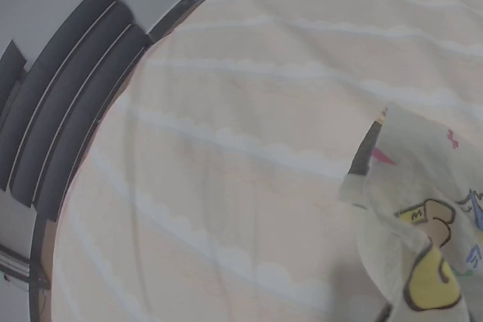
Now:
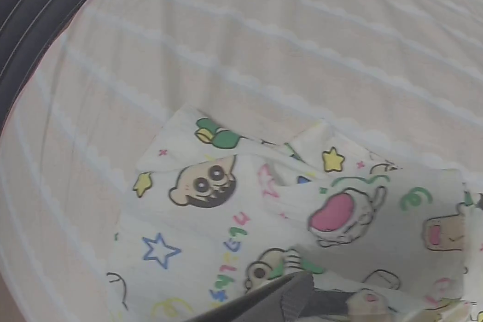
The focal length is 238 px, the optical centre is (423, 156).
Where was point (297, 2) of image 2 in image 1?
[480, 17]
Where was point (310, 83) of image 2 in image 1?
out of view
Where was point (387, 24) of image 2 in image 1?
out of view
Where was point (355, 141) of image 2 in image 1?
out of view
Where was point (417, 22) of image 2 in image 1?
out of view
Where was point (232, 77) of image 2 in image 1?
out of view
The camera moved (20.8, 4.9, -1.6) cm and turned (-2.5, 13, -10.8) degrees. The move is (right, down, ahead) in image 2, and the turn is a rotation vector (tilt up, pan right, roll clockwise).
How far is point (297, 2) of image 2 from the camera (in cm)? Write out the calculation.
Same point in image 1: (480, 17)
Lens distortion: too large to triangulate
Estimated depth ≈ 26.3 cm
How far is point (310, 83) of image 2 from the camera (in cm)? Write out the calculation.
Same point in image 1: out of view, so can't triangulate
Estimated depth ≈ 22.6 cm
